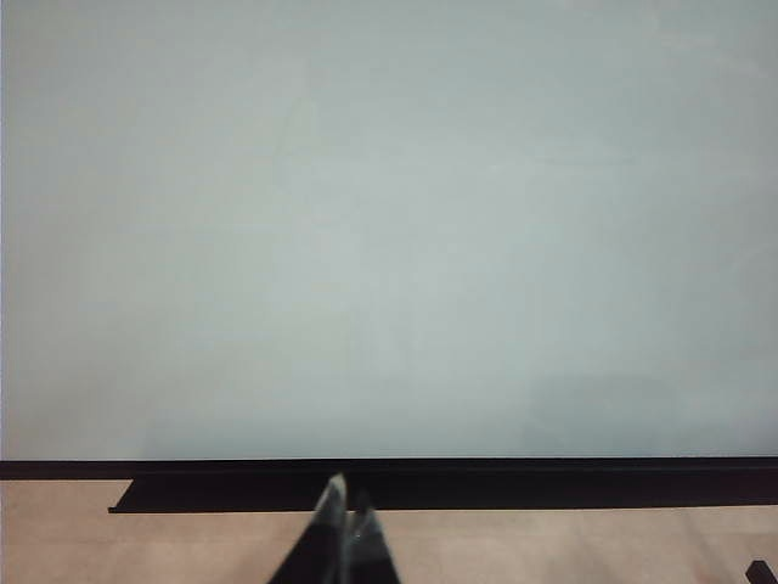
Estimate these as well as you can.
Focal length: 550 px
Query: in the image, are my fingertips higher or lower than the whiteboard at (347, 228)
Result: lower
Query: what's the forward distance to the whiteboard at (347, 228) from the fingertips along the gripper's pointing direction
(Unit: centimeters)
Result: 39 centimetres
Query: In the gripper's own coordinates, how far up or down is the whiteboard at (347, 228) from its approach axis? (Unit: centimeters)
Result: down 10 centimetres
